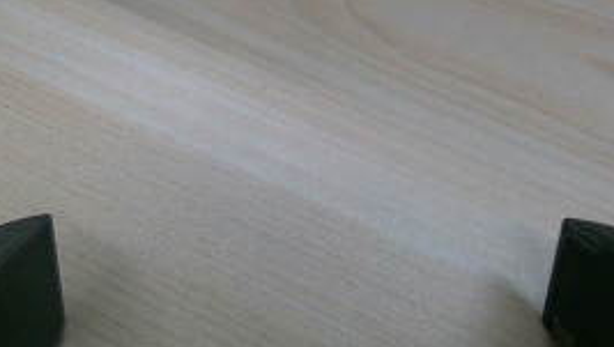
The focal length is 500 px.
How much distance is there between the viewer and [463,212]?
0.366ft

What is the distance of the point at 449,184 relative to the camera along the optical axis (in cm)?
11.5

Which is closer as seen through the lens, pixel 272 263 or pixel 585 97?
pixel 272 263

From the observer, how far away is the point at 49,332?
80 millimetres

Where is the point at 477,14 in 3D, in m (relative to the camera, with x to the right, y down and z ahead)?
(0.046, -0.043, 0.143)

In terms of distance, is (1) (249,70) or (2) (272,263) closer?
(2) (272,263)

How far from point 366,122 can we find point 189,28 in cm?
5.3

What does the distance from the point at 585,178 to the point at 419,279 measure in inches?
1.86

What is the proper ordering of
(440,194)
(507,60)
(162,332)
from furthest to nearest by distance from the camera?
(507,60) > (440,194) > (162,332)

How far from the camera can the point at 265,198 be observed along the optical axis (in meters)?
0.109

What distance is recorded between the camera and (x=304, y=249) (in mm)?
104

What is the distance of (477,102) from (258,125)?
54 mm

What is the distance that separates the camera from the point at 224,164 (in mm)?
112

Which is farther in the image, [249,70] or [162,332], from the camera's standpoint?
[249,70]

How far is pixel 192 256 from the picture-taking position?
0.101 meters

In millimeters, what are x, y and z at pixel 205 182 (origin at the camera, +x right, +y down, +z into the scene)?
(-23, 2, 109)

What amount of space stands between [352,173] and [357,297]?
2.8cm

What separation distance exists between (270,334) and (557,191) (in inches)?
2.80

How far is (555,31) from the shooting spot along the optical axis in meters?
0.142

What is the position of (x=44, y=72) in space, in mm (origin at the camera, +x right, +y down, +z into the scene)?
(-66, -26, 121)

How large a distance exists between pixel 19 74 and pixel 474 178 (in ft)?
0.369

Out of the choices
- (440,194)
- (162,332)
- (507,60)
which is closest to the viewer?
(162,332)

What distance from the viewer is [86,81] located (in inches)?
4.74
